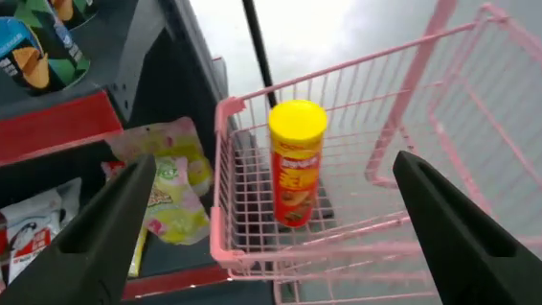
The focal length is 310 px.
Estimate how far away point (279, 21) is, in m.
1.988
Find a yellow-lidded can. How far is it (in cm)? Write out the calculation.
Position in the image: (298, 116)
Edges: (272, 163), (319, 163)
Size in the image = 319 - 272 = 47 px
True size: about 5.9 cm
Depth = focal length * true size / size in the image = 310 * 5.9 / 47 = 38.9 cm
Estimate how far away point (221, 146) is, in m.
0.509
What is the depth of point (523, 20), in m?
1.614
